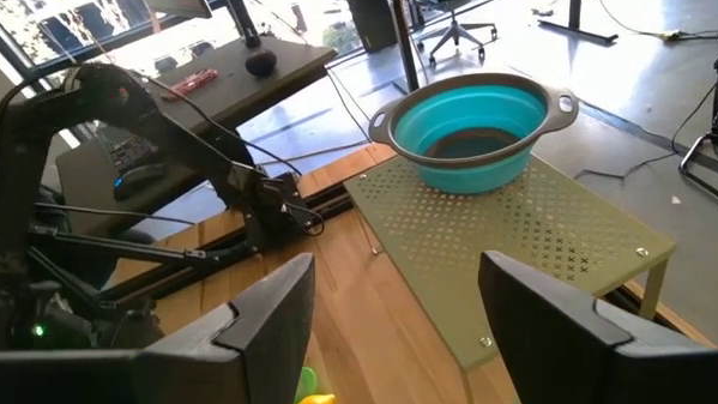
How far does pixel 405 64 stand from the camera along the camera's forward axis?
2751 millimetres

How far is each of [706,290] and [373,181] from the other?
1423mm

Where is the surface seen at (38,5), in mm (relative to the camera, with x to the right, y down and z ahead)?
(-2373, -1456, 2874)

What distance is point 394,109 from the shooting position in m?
0.519

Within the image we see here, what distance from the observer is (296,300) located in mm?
84

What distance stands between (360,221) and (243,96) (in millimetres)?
489

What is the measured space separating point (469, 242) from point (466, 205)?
2.26 inches

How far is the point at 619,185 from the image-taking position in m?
1.729

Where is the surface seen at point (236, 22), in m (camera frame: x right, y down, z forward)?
(-0.437, -0.643, 1.378)

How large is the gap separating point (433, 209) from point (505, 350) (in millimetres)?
389

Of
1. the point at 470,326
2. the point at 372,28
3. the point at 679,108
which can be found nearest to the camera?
the point at 470,326

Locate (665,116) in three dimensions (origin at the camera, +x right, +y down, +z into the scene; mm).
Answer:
(1615, -448, 1975)

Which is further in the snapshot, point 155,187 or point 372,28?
point 372,28

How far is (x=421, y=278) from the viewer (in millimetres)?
404

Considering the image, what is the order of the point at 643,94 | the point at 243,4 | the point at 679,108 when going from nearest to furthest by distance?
the point at 243,4 < the point at 679,108 < the point at 643,94

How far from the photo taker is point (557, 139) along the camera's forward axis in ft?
6.871

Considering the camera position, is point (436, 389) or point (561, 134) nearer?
point (436, 389)

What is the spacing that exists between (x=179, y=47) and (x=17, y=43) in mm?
1118

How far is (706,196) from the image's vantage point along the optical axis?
1.556 metres

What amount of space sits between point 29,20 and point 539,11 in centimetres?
408.4

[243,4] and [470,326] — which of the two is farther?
[243,4]

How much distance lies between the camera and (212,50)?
55.19 inches

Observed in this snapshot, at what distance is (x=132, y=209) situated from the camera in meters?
0.881
